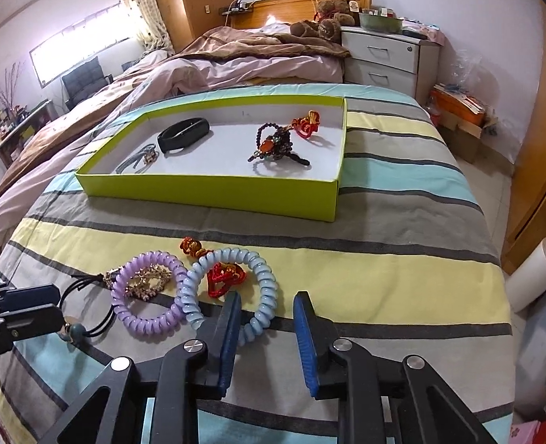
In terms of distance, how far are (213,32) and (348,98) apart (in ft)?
6.951

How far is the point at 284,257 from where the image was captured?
5.71 inches

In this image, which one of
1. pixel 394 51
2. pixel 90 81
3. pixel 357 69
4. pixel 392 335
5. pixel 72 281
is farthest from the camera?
pixel 90 81

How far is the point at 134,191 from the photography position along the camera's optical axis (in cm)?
19.2

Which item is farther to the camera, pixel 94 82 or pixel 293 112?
pixel 94 82

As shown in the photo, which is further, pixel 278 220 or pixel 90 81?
pixel 90 81

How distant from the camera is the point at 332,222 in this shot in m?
0.156

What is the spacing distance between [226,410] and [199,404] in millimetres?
14

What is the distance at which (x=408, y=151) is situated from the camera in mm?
203

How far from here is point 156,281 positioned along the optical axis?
5.54 inches

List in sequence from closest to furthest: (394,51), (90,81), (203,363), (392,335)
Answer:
1. (203,363)
2. (392,335)
3. (394,51)
4. (90,81)

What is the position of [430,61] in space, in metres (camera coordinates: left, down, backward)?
(-0.774, -0.804, -0.809)

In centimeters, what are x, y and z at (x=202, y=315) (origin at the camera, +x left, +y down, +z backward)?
(3.7, 4.9, -11.8)

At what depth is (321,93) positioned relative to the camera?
320 millimetres

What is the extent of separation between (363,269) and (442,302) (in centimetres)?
5.3

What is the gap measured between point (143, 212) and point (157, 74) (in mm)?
676

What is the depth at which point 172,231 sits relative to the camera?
171 millimetres

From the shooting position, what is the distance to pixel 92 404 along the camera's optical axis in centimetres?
4.0

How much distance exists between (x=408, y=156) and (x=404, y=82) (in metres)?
0.976

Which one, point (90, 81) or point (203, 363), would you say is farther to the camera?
point (90, 81)

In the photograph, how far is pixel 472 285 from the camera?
11.1 centimetres

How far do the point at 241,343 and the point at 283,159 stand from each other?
153 millimetres

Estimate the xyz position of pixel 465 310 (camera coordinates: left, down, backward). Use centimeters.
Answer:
(-11.3, 4.9, -10.2)
